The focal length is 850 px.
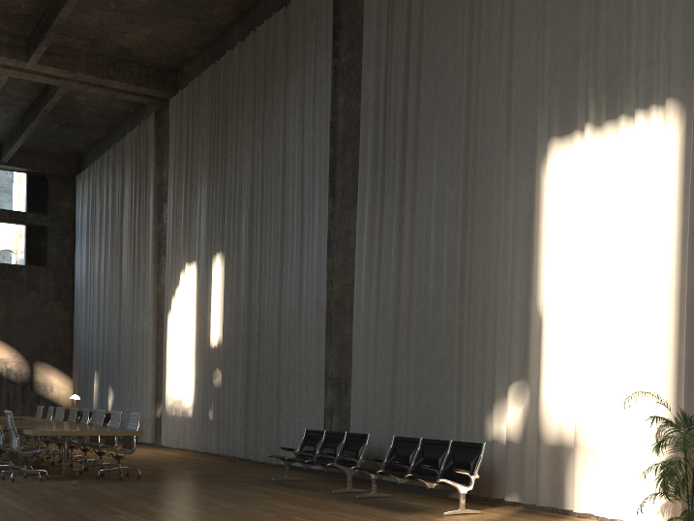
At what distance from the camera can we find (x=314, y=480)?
43.2 feet

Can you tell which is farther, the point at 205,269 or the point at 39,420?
the point at 205,269

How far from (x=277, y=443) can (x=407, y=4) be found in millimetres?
7654

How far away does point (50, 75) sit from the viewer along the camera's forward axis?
2109 centimetres

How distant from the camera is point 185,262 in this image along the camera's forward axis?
2033 centimetres

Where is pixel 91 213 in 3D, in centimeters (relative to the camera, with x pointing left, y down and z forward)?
(812, -148, 2734)

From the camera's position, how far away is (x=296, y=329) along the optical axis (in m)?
15.3

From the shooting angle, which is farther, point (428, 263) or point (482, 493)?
point (428, 263)

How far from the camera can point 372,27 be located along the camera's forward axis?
47.0 feet

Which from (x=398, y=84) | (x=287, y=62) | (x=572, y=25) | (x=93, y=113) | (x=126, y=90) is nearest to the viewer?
(x=572, y=25)

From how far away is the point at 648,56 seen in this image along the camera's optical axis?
31.6ft

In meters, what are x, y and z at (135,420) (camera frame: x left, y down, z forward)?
(3.28, 2.44, 12.82)

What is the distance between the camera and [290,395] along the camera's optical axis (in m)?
15.4

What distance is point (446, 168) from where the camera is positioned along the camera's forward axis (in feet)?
40.3

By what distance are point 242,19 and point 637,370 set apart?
42.2 ft

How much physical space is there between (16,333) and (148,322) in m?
8.40

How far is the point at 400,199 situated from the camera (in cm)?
1310

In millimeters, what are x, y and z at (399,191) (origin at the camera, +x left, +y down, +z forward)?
(-768, -998, 13112)

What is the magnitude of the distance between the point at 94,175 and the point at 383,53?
15982 mm

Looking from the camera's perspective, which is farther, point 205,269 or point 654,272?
point 205,269

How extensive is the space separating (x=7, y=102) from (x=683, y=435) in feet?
71.2

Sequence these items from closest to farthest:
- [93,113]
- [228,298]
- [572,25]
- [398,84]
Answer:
[572,25]
[398,84]
[228,298]
[93,113]

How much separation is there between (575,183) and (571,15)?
1.97 metres
